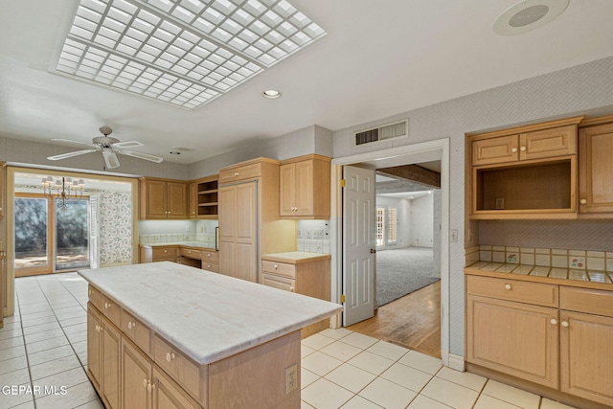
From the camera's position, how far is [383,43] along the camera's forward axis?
192 centimetres

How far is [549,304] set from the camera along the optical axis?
7.16ft

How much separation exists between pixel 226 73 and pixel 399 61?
4.43ft

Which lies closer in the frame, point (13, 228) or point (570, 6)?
point (570, 6)

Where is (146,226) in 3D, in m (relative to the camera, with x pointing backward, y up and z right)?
(-5.90, -0.45, -3.27)

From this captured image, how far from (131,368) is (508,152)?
320cm

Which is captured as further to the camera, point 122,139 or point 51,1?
point 122,139

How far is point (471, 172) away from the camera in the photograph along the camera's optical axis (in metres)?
2.76

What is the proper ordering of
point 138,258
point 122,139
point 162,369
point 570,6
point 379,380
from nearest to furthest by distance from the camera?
point 162,369, point 570,6, point 379,380, point 122,139, point 138,258

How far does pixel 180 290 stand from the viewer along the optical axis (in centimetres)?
188

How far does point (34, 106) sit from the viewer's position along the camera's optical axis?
292cm

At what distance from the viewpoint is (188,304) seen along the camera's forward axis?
159cm

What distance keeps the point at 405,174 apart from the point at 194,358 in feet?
16.7

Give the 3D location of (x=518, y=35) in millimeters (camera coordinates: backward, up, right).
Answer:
(-1853, 1077, 1356)

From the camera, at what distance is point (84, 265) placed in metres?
7.89

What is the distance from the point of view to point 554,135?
7.64 ft

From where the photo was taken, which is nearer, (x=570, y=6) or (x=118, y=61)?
(x=570, y=6)

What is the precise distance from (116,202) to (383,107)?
8137mm

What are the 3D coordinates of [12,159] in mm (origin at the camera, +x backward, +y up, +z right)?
(-4051, 629, -4102)

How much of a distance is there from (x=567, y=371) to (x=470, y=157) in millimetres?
1812

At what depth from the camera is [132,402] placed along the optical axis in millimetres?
1602

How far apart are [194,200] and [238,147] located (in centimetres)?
190

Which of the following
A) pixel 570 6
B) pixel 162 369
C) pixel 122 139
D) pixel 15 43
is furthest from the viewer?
pixel 122 139
